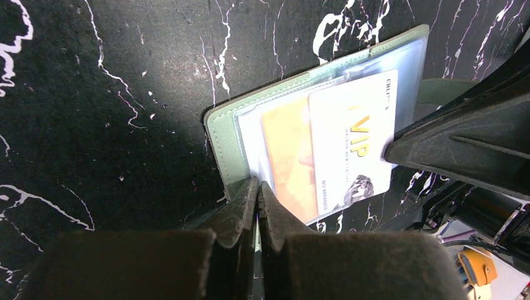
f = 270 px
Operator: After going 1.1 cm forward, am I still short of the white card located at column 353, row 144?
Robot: yes
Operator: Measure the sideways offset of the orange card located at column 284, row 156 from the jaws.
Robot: right by 1.6 cm
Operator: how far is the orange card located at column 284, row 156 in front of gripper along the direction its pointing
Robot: around 1.0 cm
